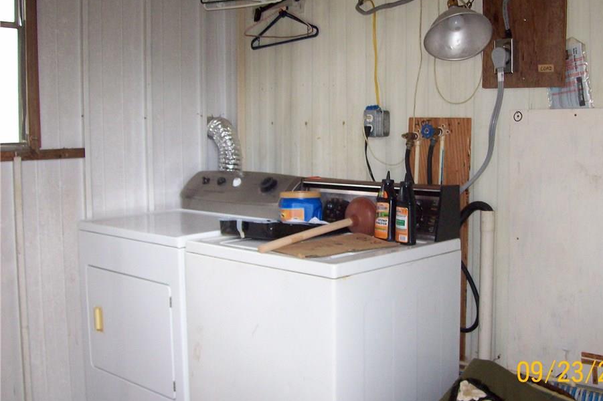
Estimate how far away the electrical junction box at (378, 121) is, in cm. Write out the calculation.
Endpoints: (376, 104), (376, 137)
Real size ≈ 13.5 cm
Size in pixels = 137 - 104 = 33 px
Focal length ≈ 710 px
Depth = focal length · real size / size in pixels = 710 · 13.5 / 33 = 290.5 cm
